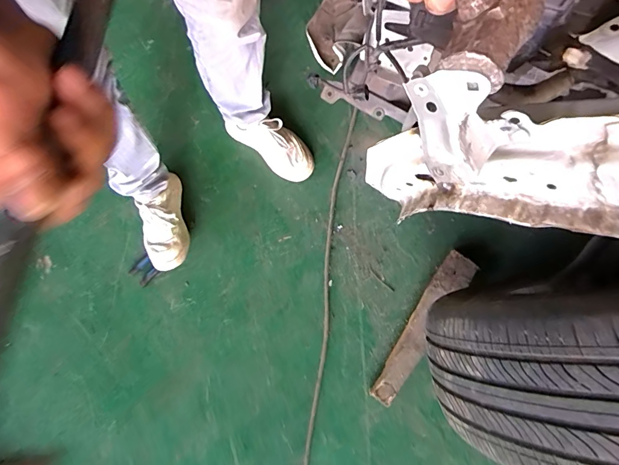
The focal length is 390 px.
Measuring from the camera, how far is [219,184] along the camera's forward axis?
3.347 ft

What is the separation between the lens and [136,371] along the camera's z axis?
0.910 meters

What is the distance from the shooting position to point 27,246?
227mm

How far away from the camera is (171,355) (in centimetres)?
92.0

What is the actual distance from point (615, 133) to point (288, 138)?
0.778m

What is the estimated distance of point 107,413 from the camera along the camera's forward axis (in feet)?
2.890

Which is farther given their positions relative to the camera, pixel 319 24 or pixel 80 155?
pixel 319 24

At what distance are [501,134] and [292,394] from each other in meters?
0.754

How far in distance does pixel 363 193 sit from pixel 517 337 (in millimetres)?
601

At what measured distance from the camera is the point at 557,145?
10.92 inches

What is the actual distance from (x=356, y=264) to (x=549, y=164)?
685 mm

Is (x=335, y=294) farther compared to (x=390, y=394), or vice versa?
(x=335, y=294)

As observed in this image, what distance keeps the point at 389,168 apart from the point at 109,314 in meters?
0.798

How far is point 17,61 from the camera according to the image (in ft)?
0.668

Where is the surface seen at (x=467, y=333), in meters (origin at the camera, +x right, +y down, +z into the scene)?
(0.204, 0.130, 0.506)

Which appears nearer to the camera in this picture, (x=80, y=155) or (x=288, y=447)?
(x=80, y=155)

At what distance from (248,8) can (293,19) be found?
2.013 ft

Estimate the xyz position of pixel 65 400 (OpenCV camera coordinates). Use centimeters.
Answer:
(-53.8, 37.1, 86.3)

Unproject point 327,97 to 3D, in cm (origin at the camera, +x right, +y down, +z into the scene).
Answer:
(4.4, -33.4, 97.1)

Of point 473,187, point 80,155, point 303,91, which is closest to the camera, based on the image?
point 80,155

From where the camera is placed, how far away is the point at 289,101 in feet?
3.495

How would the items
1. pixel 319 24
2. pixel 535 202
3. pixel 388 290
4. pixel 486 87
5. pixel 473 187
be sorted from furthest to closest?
pixel 388 290 → pixel 319 24 → pixel 473 187 → pixel 535 202 → pixel 486 87

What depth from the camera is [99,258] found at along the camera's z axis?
96.7 cm
